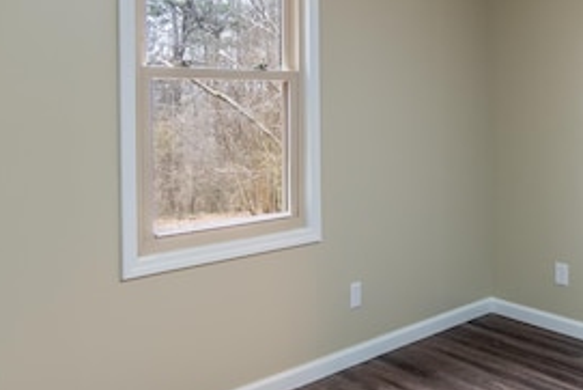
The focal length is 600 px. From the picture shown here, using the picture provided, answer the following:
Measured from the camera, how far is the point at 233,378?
273cm

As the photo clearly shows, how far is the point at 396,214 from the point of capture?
331 cm

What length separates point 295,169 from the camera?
2890 mm

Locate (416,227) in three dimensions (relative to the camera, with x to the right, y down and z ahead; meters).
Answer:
(0.70, 0.16, 3.43)

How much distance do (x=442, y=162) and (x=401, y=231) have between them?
0.51 meters

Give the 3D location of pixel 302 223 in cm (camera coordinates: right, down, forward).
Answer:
(5, 12, 292)

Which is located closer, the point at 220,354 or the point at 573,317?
the point at 220,354

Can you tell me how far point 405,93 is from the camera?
128 inches

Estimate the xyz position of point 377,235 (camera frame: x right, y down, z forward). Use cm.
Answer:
(46, 20, 323)

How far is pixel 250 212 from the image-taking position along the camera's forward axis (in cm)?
279

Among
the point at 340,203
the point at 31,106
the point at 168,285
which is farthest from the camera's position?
the point at 340,203

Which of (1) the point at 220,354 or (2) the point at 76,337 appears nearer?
(2) the point at 76,337

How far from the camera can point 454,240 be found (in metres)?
3.66

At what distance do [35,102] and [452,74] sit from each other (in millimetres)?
2387

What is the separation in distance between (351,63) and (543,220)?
1.57 metres

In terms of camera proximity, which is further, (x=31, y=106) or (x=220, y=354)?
(x=220, y=354)

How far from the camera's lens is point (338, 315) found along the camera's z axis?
3106 mm

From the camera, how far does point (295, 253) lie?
114 inches

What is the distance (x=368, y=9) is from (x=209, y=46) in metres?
0.95

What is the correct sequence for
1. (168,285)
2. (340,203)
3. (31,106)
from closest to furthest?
(31,106)
(168,285)
(340,203)

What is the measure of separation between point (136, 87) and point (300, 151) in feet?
2.92

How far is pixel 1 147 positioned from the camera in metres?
2.02

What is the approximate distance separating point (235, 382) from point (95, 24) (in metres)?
1.61
